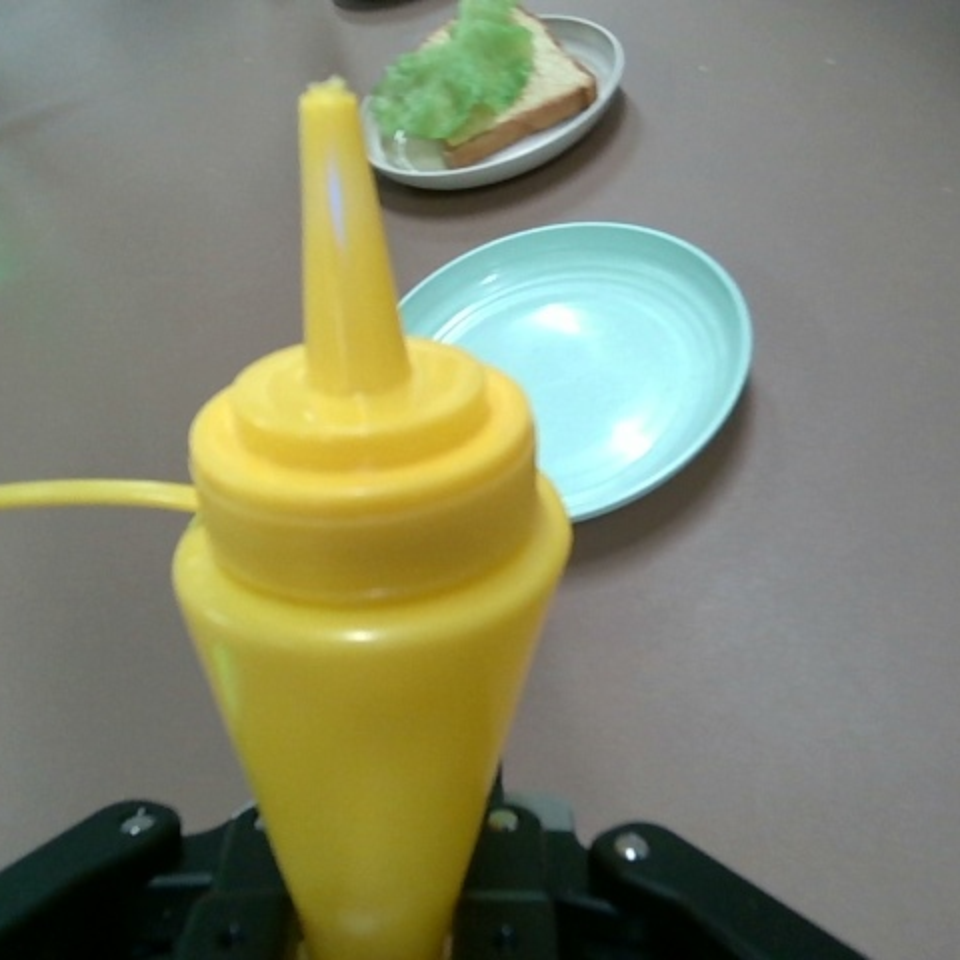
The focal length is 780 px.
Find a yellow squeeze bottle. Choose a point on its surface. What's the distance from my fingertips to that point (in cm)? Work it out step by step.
Where the fingertips would meet: pixel (438, 765), depth: about 16.4 cm
Yellow squeeze bottle: pixel (371, 559), depth: about 6.9 cm
Ahead = object depth - fingertip depth = 6.9 - 16.4 = -9.5 cm
Right of the fingertips: about 0.0 cm
Down from the fingertips: about -5.3 cm
Total distance = sqrt(ahead^2 + right^2 + down^2) = sqrt((-9.5)^2 + 0.0^2 + (-5.3)^2) = 10.9 cm
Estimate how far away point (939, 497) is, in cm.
31.1
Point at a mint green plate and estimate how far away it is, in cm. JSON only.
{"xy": [615, 321], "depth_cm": 40.7}
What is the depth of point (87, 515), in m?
0.446
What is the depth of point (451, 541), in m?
0.071
